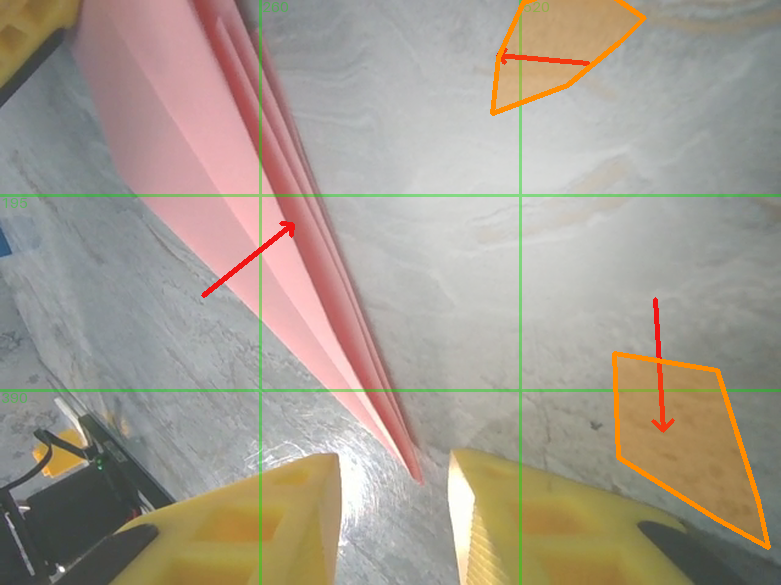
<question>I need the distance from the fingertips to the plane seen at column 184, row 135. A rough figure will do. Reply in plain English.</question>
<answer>The gap is 10 centimetres.</answer>
